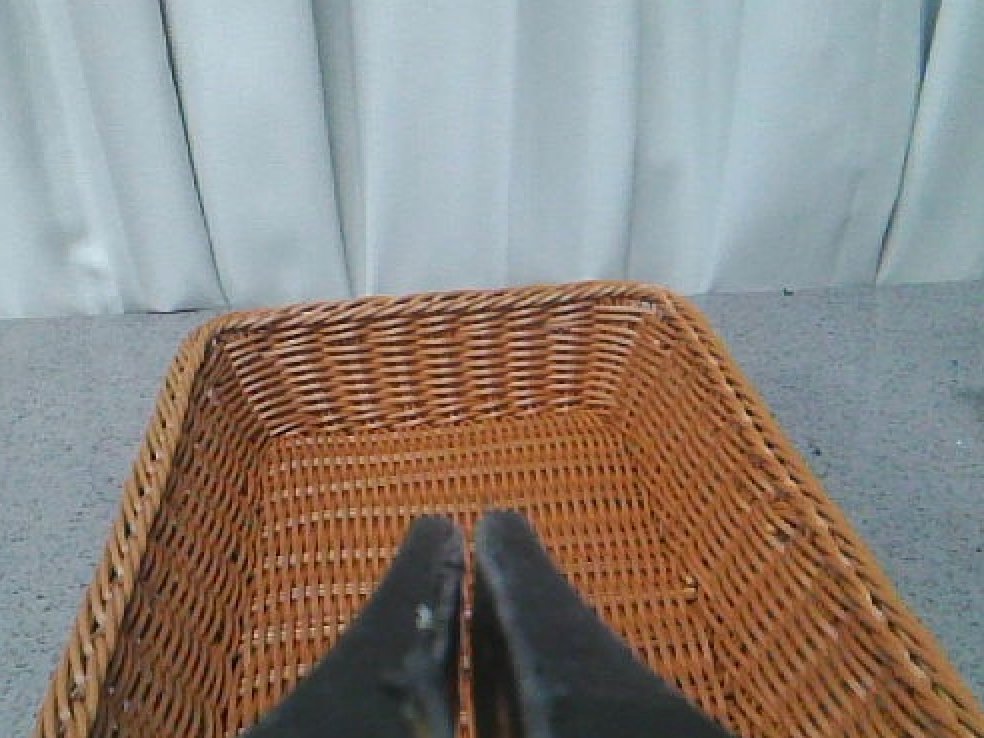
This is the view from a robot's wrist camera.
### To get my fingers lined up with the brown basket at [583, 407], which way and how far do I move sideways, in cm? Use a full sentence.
The lateral offset of the brown basket at [583, 407] from the gripper fingertips is 6.6 cm right.

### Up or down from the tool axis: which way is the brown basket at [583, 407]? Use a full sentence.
To aim directly at the brown basket at [583, 407], the end effector must shift, in its own frame, down.

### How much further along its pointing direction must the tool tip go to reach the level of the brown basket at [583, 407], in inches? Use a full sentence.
Moving straight along its axis, the tool tip reaches the level of the brown basket at [583, 407] after 13.8 in.

